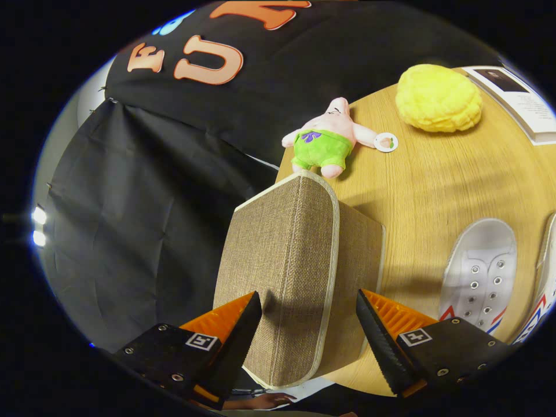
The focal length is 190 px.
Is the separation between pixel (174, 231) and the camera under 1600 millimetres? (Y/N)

Y

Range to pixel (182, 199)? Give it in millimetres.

837 millimetres

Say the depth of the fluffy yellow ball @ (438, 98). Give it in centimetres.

14.7 centimetres

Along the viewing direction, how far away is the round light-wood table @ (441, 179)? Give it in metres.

0.206 metres

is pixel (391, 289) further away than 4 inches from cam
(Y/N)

Y

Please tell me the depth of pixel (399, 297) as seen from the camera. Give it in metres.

0.198 metres

